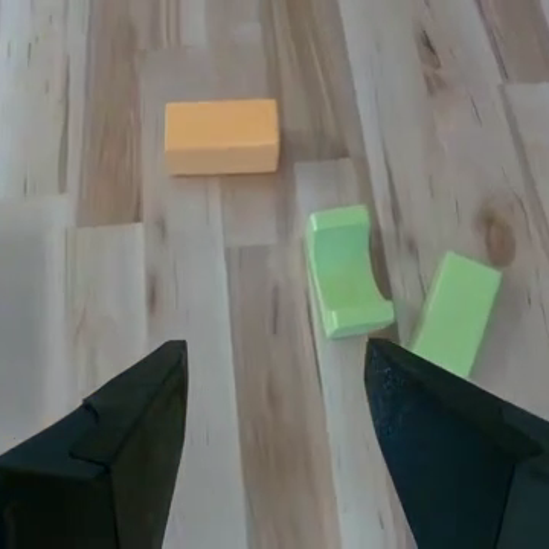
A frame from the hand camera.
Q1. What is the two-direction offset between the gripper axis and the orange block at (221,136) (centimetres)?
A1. left: 2.0 centimetres; up: 3.7 centimetres

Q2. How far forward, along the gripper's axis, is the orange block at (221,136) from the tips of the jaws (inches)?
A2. around 7.0 inches

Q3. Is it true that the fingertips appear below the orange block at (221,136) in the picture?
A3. yes

